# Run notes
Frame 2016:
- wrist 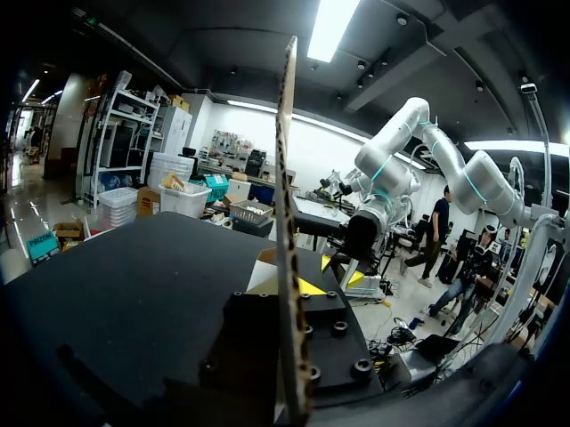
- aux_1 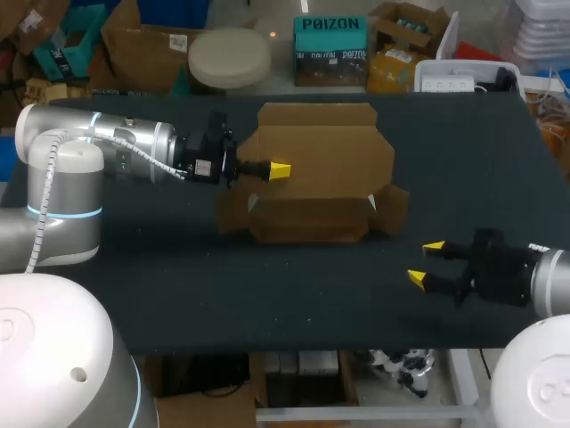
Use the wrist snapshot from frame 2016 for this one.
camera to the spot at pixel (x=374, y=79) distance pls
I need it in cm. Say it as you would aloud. Two hundred thirty-seven centimetres.
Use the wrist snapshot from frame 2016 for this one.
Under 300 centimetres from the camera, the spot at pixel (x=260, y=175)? Nope.
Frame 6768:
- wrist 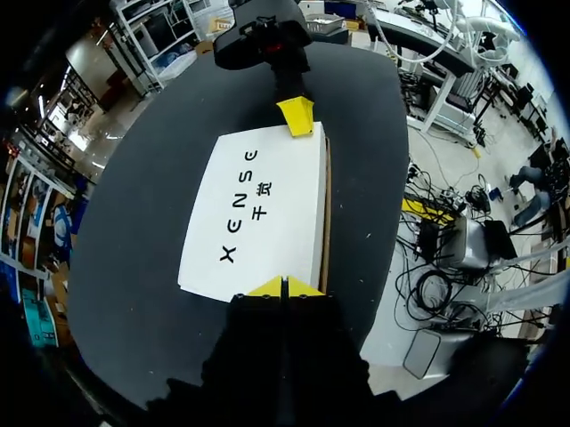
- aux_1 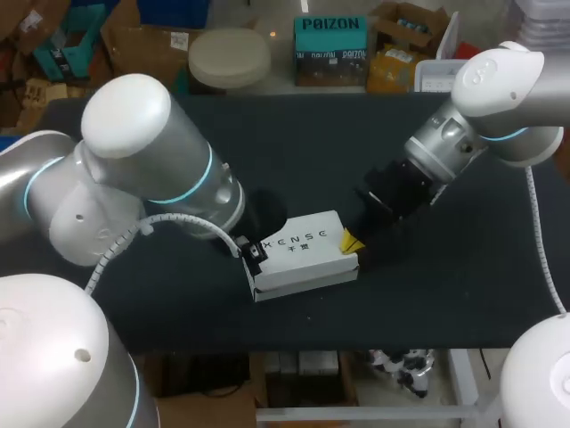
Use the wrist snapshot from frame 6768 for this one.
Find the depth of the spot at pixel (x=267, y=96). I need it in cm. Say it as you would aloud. Thirty-one centimetres.
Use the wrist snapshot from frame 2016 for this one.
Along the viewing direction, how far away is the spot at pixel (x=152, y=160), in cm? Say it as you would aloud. One hundred fifty-three centimetres.
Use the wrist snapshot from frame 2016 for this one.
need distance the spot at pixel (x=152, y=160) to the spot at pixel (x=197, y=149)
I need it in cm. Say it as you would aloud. Three hundred thirty-eight centimetres.
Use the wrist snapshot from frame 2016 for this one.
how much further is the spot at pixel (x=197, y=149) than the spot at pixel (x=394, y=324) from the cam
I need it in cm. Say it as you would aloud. Three hundred twenty-four centimetres.
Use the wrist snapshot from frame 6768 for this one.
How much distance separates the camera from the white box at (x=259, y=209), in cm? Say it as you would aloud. Seventeen centimetres.
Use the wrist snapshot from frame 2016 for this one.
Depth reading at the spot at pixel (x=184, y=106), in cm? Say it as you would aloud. Three hundred forty-eight centimetres.
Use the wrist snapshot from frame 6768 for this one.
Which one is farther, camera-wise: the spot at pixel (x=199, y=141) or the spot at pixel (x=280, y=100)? The spot at pixel (x=199, y=141).
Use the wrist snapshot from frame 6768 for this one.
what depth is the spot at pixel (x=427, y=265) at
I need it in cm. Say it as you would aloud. Seventy-three centimetres.
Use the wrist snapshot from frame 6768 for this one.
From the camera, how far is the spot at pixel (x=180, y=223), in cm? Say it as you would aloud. Twenty-three centimetres.
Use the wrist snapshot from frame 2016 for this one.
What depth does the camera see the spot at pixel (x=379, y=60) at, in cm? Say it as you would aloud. Two hundred five centimetres.
